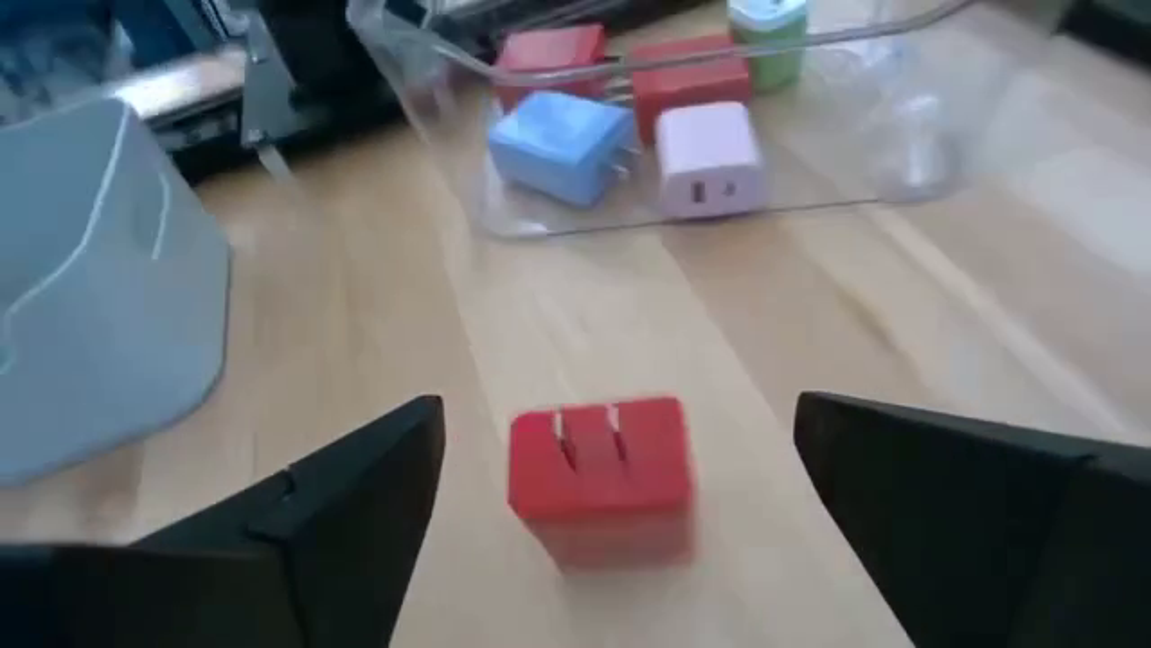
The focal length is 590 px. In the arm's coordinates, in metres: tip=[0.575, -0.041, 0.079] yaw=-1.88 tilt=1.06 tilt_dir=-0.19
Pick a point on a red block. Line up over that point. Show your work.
Red block: at (599, 463)
Spot straight below the gripper: (652, 503)
Error right in the image: about -0.012 m
Error up in the image: about 0.010 m
Image right, in the arm's axes = (cos(yaw), sin(yaw)) = (cos(-1.88), sin(-1.88)) = (-0.304, -0.953)
Image up, in the arm's axes = (-sin(yaw), cos(yaw)) = (0.953, -0.304)
Move = error right * image right + error up * image up = -0.012 * (-0.304, -0.953) + 0.010 * (0.953, -0.304) = (0.013, 0.008) m
Target = tip + move = (0.575, -0.041) + (0.013, 0.008) = (0.588, -0.033) m
Distance to move = sqrt(0.013^2 + 0.008^2) = 0.015 m
Lined up before moving (within 0.02 m)? 0.015 < 0.02, so yes
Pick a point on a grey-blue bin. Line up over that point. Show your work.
Grey-blue bin: at (90, 287)
Spot straight below the gripper: (652, 503)
Error right in the image: about -0.181 m
Error up in the image: about 0.078 m
Image right, in the arm's axes = (cos(yaw), sin(yaw)) = (cos(-1.88), sin(-1.88)) = (-0.304, -0.953)
Image up, in the arm's axes = (-sin(yaw), cos(yaw)) = (0.953, -0.304)
Move = error right * image right + error up * image up = -0.181 * (-0.304, -0.953) + 0.078 * (0.953, -0.304) = (0.129, 0.149) m
Target = tip + move = (0.575, -0.041) + (0.129, 0.149) = (0.704, 0.108) m
Distance to move = sqrt(0.129^2 + 0.149^2) = 0.197 m
Lined up before moving (within 0.02 m)? 0.197 >= 0.02, so no
